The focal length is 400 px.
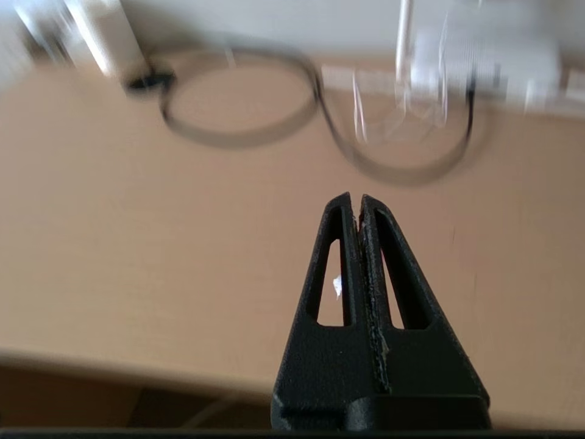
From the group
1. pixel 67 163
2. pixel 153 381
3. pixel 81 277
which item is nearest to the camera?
pixel 153 381

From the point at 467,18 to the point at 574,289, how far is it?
0.433 m

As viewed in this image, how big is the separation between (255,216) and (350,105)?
0.206 m

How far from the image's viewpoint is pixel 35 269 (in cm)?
42.0

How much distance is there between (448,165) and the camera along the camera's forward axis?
43.7 centimetres

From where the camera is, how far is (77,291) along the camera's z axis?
0.398 meters

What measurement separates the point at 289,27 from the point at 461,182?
1.316ft

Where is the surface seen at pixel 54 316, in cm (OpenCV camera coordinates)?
(-22.4, 9.2, 38.6)

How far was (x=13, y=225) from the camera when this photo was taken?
457 mm

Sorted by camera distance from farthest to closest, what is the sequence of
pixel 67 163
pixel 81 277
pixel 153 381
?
pixel 67 163
pixel 81 277
pixel 153 381

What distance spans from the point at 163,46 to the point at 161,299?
0.439m

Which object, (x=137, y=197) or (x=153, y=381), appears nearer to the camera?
(x=153, y=381)

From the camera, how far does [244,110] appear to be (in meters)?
0.528

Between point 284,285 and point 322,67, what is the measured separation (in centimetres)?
34.6

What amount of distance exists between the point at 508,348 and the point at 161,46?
2.082ft

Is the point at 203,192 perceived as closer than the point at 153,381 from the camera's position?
No

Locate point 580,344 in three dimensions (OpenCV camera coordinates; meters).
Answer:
(0.244, 0.106, 0.312)

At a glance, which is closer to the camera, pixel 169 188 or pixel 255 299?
pixel 255 299

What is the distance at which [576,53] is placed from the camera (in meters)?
0.538

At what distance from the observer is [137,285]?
39.3 centimetres

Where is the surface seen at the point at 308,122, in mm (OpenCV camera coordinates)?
(20, -122, 501)

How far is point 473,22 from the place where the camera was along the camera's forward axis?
571 millimetres

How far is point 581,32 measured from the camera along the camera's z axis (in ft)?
1.793
